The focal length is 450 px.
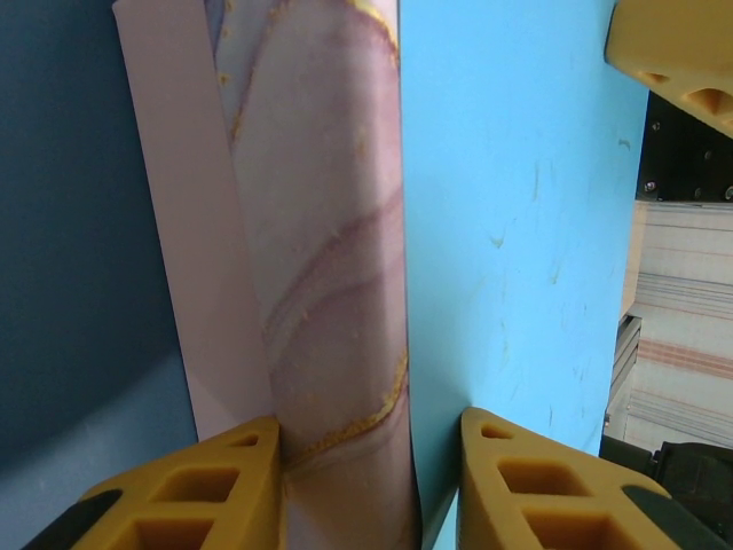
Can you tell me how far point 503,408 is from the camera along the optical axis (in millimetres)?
105

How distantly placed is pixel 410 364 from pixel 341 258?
2.2cm

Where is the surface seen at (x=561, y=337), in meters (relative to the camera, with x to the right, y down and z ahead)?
(0.058, 0.019, 0.129)

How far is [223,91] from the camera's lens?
6.3cm

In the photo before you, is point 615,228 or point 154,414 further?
point 615,228

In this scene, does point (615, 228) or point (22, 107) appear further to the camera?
point (615, 228)

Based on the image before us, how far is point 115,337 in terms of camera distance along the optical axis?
0.10m

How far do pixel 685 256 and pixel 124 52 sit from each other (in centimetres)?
71.9

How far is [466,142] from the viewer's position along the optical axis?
75 millimetres

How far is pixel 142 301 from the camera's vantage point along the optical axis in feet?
0.34

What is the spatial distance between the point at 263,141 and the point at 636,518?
0.07 metres

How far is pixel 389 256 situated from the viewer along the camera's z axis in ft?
0.20

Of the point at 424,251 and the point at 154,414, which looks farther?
the point at 154,414

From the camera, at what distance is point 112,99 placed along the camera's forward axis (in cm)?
9.3

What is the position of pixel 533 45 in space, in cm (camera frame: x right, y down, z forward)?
(3.4, -4.5, 8.7)

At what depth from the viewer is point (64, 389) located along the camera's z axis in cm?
9.5

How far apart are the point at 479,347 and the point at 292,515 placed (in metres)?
0.05

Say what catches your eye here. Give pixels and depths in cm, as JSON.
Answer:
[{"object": "pink-and-white marbled gift box", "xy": [326, 264], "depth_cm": 6.2}]
